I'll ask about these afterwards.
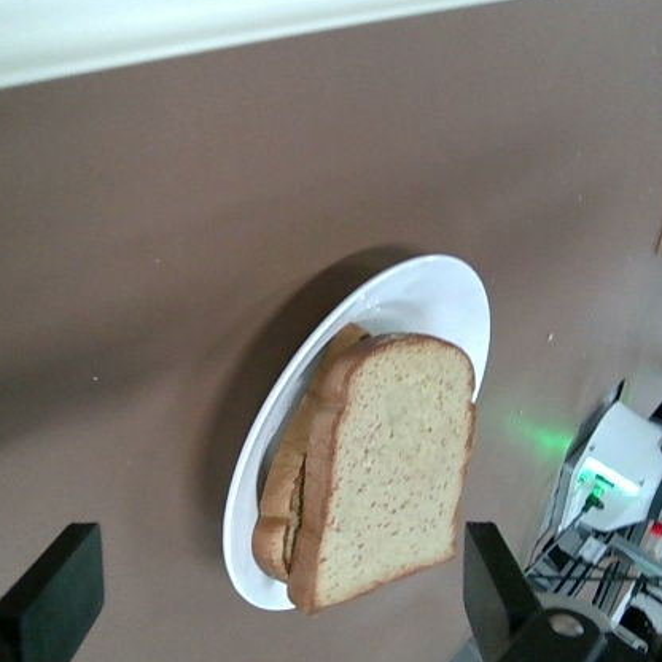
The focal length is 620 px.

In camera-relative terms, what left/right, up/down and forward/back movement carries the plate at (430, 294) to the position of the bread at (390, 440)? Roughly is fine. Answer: 3cm to the left, 8cm down, 3cm back.
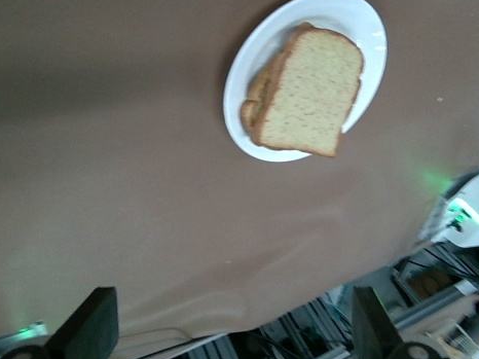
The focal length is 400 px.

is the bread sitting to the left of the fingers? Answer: Nope.
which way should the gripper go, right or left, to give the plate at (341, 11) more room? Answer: Left.
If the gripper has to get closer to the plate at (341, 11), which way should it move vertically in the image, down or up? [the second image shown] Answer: Up.
